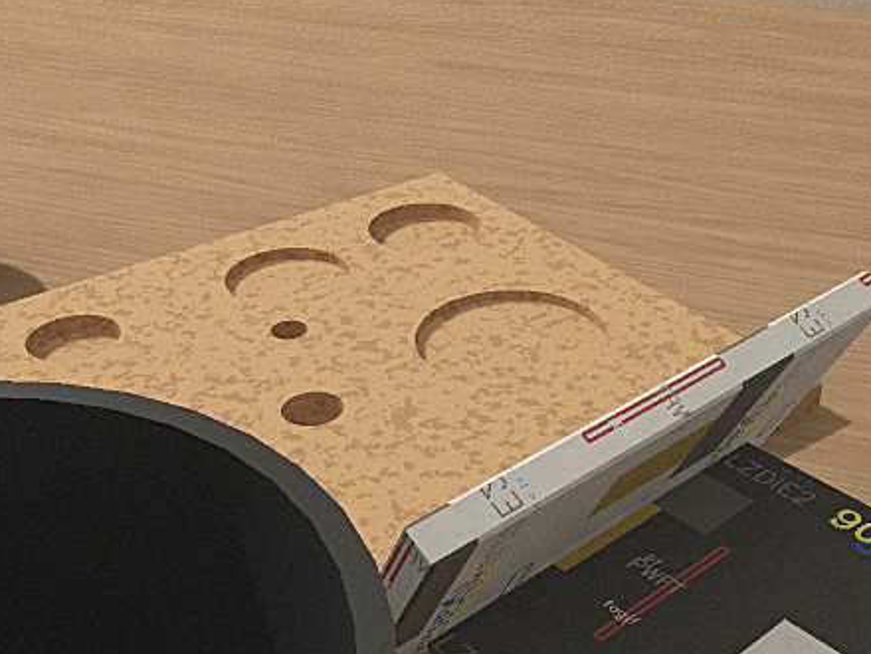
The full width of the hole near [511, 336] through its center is 1.9 inches.
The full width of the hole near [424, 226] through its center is 1.3 inches.
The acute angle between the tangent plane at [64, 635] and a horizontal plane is 83 deg.
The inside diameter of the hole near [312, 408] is 0.6 inches.
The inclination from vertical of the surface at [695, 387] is 62 deg.
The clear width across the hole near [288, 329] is 0.4 inches.
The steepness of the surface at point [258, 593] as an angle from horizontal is 83 deg.
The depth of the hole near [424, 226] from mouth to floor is 0.2 inches.
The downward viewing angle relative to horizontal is 30 deg.
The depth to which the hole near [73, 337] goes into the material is 0.2 inches.
